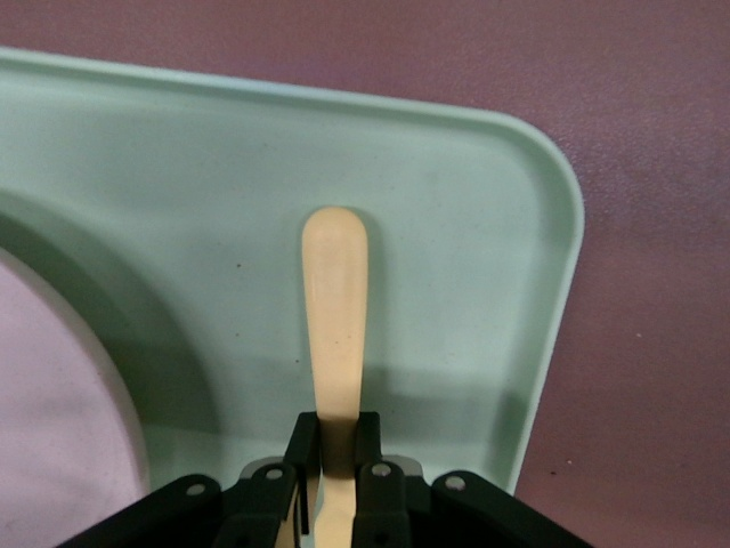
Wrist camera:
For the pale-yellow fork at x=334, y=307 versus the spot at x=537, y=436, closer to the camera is the pale-yellow fork at x=334, y=307.
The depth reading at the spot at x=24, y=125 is 5.7 inches.
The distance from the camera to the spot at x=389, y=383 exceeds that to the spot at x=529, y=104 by 1.0 inches.
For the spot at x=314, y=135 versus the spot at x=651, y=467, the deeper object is the spot at x=651, y=467.
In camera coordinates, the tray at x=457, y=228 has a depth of 5.6 inches.
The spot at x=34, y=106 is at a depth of 5.6 inches.
